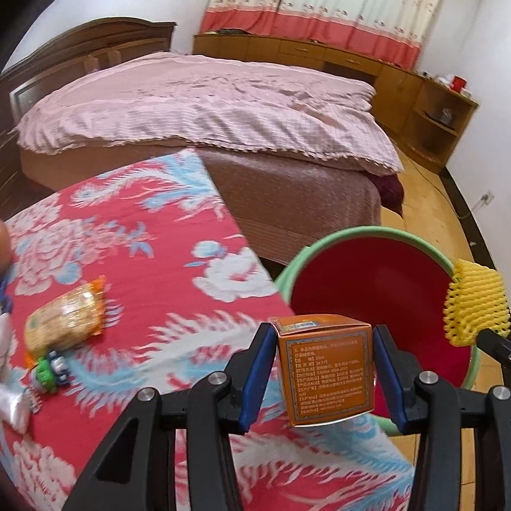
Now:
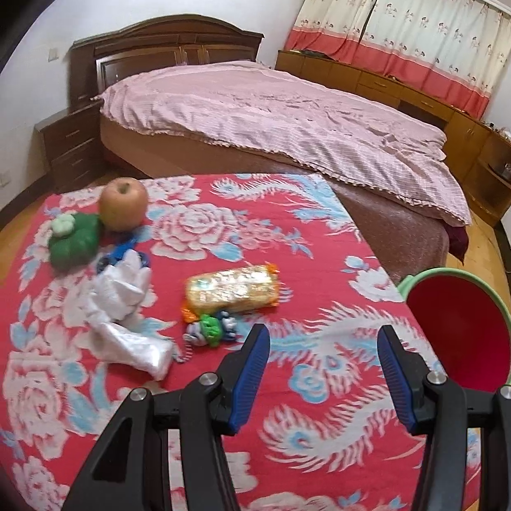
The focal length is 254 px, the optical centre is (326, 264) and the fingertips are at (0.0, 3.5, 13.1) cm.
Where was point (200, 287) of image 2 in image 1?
[31, 327]
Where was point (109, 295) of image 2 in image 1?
out of view
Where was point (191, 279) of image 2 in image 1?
[29, 318]
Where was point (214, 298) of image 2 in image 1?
[41, 337]
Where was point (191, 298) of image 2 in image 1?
[27, 342]
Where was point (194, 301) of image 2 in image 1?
[28, 344]
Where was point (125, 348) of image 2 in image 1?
out of view
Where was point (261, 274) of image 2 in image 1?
[85, 296]
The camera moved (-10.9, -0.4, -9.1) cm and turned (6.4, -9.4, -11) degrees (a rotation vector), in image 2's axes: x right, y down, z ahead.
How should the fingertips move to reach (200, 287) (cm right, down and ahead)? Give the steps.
In image 1: (31, 327)
Lens distortion: too large to triangulate
Depth by eye ≈ 21.3 cm
Right of the camera ≈ -11.7 cm
Down from the camera ≈ 2.1 cm
Offset = (right, down, depth) - fingertips = (-11.7, 2.1, 21.3) - (0.0, 3.5, 13.1) = (-11.7, -1.4, 8.2) cm
Would the fingertips close on that exact spot? no
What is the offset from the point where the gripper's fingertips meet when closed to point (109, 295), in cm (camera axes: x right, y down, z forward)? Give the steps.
In image 1: out of view, so can't triangulate
Depth by eye ≈ 15.9 cm
Right of the camera ≈ -18.9 cm
Down from the camera ≈ 2.6 cm
Offset = (right, down, depth) - fingertips = (-18.9, 2.6, 15.9) - (0.0, 3.5, 13.1) = (-18.9, -0.9, 2.8) cm
Would the fingertips close on that exact spot? no
